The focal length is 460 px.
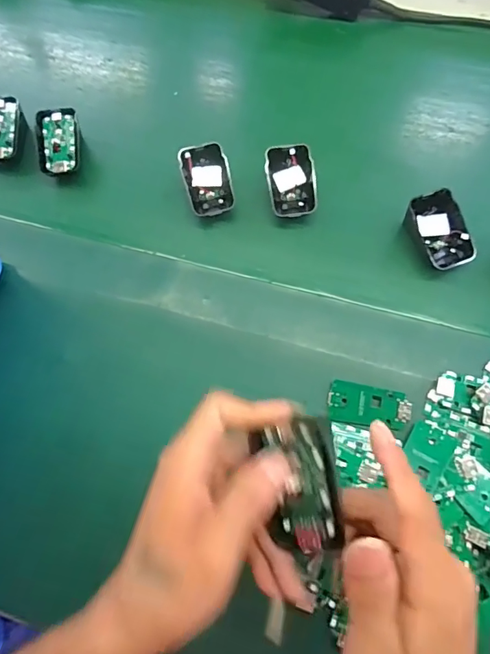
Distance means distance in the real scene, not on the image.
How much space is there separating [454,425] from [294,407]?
171 mm

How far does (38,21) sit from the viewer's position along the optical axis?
1.955ft

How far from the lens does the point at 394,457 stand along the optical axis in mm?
235

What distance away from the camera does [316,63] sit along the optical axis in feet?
1.774

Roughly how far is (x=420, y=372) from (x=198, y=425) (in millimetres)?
217

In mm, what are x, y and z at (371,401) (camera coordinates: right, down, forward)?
(103, 58, 379)

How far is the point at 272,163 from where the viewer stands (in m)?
0.433

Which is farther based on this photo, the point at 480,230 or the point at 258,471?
the point at 480,230

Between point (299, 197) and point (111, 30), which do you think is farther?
point (111, 30)

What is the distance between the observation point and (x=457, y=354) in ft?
1.286

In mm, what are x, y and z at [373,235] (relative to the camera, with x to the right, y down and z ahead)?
(126, -90, 439)

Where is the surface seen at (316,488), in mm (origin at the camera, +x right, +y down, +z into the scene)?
(38, 83, 252)

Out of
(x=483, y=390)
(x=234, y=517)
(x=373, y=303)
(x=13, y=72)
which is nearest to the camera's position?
(x=234, y=517)

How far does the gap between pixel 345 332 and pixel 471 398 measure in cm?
10.9

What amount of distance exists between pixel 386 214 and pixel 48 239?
33.2cm

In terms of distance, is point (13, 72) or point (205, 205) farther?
point (13, 72)

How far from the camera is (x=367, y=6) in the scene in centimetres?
51.6

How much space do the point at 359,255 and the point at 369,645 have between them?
30.5cm

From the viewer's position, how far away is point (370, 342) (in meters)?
0.396

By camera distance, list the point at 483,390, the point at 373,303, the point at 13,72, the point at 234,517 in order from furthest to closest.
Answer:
the point at 13,72 > the point at 373,303 > the point at 483,390 > the point at 234,517

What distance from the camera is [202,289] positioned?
41.2cm

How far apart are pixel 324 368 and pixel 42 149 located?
0.357 m

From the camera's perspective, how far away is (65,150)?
46.0 cm
